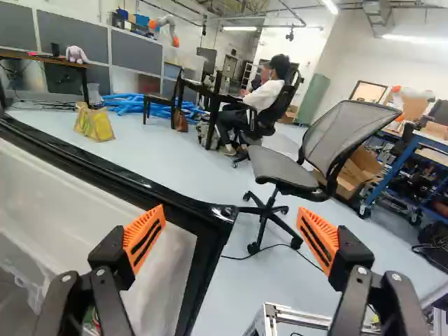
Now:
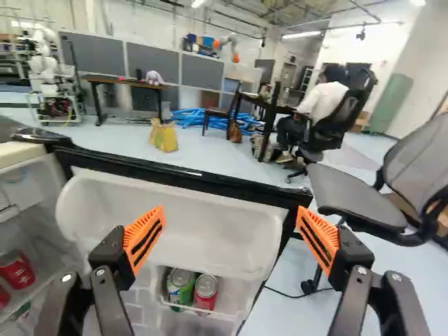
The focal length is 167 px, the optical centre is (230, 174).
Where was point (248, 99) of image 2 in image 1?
[191, 86]
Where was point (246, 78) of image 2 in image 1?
[187, 65]
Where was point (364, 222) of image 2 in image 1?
[288, 185]
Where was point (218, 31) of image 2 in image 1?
[154, 11]
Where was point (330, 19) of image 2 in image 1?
[264, 17]
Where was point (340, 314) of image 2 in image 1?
on the gripper
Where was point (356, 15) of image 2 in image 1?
[286, 16]
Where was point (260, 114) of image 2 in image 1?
[205, 104]
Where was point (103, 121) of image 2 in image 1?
[8, 106]
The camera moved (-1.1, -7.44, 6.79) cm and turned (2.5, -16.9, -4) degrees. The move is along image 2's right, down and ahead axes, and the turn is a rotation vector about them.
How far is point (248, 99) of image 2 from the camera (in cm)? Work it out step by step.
Same point in image 1: (191, 86)
Lens distortion: small
Without the rotation = (191, 86) rotated by (-2.5, 16.9, 4) degrees = (247, 96)
Parallax in y = 96 - 99 = -3 px, too small to triangulate
Depth by eye: about 258.8 cm
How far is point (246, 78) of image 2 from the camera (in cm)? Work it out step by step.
Same point in image 1: (187, 65)
Lens distortion: small
Without the rotation = (187, 65) rotated by (-2.5, 16.9, 4) degrees = (245, 77)
Parallax in x = 245 - 246 = -1 px, too small to triangulate
Depth by eye: about 358.7 cm
